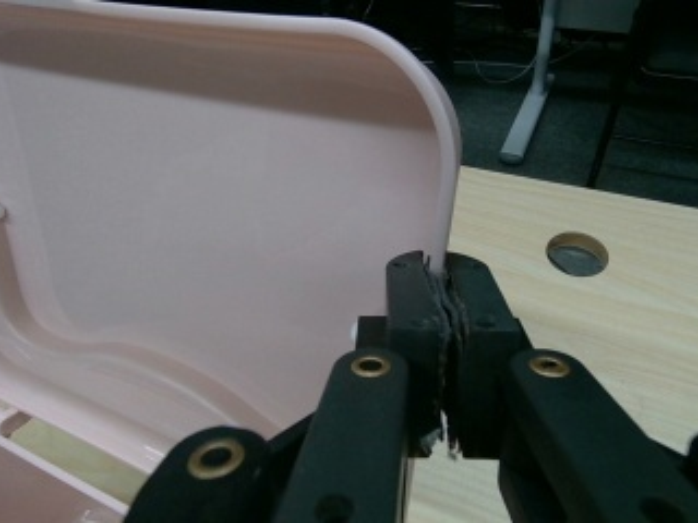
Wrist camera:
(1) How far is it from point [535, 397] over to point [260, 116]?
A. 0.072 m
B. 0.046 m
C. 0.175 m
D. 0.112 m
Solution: D.
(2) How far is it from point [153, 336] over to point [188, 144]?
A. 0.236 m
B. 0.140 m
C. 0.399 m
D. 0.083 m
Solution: D.
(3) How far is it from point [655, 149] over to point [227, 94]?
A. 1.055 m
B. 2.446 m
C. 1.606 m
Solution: C.
